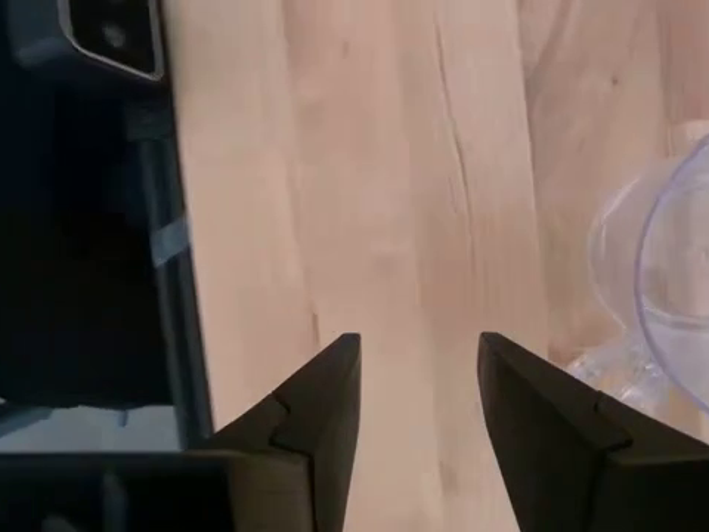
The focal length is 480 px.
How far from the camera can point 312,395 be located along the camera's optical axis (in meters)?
0.073

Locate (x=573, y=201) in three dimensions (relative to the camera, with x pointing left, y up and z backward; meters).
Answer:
(-0.080, 0.023, -0.170)

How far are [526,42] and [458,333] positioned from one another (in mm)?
111

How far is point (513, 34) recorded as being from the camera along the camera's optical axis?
17.3 centimetres

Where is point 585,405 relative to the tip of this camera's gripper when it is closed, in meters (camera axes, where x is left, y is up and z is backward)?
(-0.018, -0.001, 0.039)

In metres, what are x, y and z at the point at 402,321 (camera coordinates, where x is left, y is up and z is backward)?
(-0.019, -0.022, -0.191)

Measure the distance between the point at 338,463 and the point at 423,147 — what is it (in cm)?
13.9

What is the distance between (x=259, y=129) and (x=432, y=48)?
0.078 m

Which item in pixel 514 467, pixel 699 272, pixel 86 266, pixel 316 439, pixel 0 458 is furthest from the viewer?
pixel 86 266

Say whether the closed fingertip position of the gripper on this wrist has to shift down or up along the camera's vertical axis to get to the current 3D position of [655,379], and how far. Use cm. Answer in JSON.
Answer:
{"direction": "down", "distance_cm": 2.1}

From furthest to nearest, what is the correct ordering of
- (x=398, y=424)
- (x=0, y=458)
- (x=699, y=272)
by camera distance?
(x=398, y=424) > (x=699, y=272) > (x=0, y=458)

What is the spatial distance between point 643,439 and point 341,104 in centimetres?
16.6

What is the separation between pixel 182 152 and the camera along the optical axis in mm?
218

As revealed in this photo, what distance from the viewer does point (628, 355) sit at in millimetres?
167

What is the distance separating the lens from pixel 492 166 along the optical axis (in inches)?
6.99

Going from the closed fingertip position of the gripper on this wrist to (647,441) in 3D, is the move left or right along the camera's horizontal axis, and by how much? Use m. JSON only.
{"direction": "right", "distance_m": 0.021}

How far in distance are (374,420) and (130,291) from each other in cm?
14.0

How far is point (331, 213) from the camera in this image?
0.648ft

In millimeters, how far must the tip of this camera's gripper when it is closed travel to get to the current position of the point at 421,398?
89

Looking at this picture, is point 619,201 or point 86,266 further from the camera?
point 86,266

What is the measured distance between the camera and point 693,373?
161 mm

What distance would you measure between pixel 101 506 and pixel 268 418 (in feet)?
0.101

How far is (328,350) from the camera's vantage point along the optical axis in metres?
0.094

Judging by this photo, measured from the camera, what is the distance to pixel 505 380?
88 mm

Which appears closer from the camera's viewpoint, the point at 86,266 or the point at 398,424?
the point at 398,424

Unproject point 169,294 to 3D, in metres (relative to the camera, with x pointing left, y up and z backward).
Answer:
(0.087, -0.014, -0.230)

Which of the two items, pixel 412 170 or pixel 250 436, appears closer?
pixel 250 436
